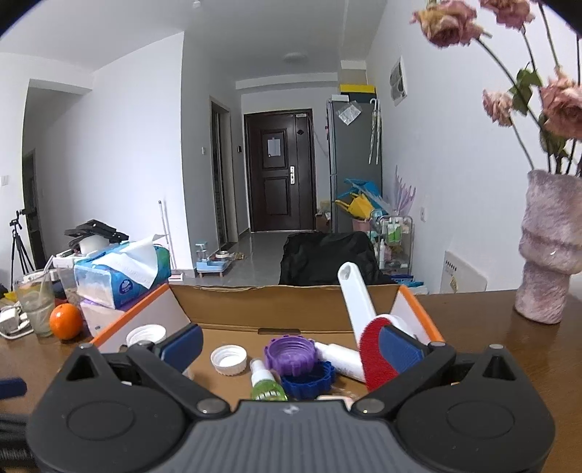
Which one is less deep in the scene, the surface at [358, 195] or the surface at [450, 247]? Answer: The surface at [450, 247]
Tell me: the surface at [280, 137] or the surface at [112, 184], which is nearer the camera? Answer: The surface at [112, 184]
Can you tell how far the surface at [150, 258] is from the camera? Answer: 0.35 meters
Looking at this photo, is the surface at [414, 51] or the surface at [96, 205] farther from where the picture was taken? Answer: The surface at [96, 205]
Not the pixel distance, the real one: how far is the surface at [280, 137] from the surface at [150, 258]? Answer: 4.33 meters
Measure the straight-line distance from the surface at [450, 247] to the surface at [112, 184]. Answer: 3.11 meters
What distance separates the surface at [96, 205] from the surface at [358, 195]? Answer: 2.90 meters
